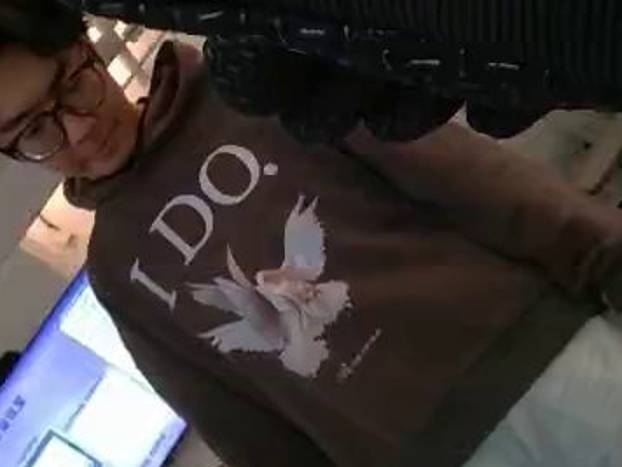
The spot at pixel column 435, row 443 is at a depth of 646 millimeters.
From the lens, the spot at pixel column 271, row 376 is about 674 millimeters away.
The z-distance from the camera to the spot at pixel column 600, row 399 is 635 millimeters.
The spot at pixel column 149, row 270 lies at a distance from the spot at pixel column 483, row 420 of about 343 millimeters.
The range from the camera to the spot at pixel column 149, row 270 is 688 millimeters.
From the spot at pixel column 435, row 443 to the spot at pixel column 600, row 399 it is 153 millimeters.
